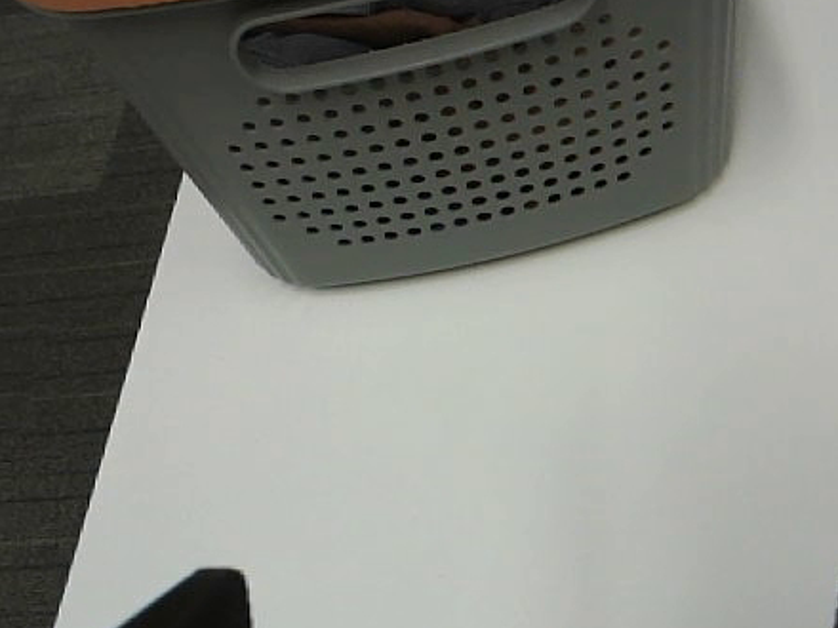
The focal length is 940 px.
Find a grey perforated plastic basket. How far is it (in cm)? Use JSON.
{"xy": [551, 124], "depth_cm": 36.1}
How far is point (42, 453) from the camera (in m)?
1.27
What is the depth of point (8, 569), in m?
1.19
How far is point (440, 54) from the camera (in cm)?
31.8
